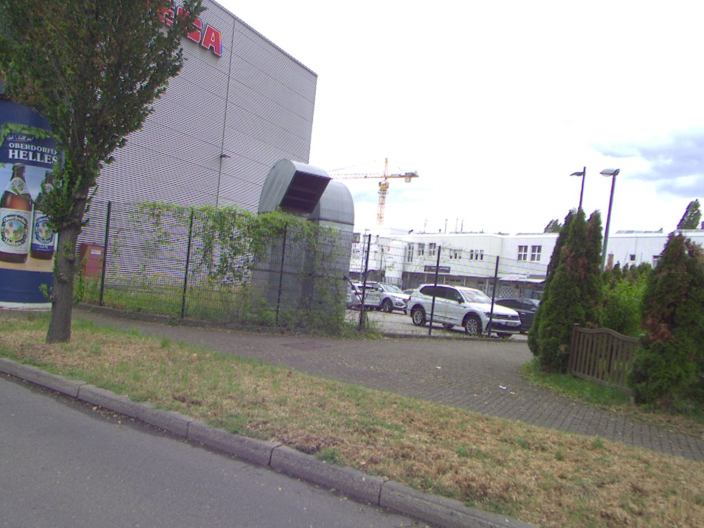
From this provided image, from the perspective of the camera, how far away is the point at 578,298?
10721 millimetres

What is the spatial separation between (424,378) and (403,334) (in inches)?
271

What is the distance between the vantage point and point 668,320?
826 cm

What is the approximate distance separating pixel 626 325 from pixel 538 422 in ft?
17.1

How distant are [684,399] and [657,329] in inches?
46.5

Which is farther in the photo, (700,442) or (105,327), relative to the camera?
(105,327)

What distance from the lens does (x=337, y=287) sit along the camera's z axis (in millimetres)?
14408

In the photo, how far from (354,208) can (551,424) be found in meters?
9.54

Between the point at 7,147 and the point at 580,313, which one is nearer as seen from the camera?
the point at 7,147

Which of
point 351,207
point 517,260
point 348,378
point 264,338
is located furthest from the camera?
point 517,260

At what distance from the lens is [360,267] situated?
46.5ft

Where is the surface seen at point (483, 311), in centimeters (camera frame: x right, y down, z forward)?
(441, 156, 1809)

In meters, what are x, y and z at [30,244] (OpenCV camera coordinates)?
(-5.92, -0.35, 9.48)

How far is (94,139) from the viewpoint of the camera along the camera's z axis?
7401mm

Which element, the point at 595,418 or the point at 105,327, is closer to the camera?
the point at 595,418

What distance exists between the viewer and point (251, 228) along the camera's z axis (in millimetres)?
12637

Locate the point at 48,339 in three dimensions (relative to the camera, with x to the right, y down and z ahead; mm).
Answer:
(-4627, 1102, 7767)

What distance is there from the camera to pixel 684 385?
25.8 ft

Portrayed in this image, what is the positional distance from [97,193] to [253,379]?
12.0 feet

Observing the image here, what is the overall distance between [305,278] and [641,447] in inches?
344

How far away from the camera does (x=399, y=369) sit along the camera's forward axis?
386 inches

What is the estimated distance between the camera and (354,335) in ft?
45.4

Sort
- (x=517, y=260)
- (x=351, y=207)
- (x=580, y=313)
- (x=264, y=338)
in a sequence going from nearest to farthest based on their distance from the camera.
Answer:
(x=580, y=313) → (x=264, y=338) → (x=351, y=207) → (x=517, y=260)
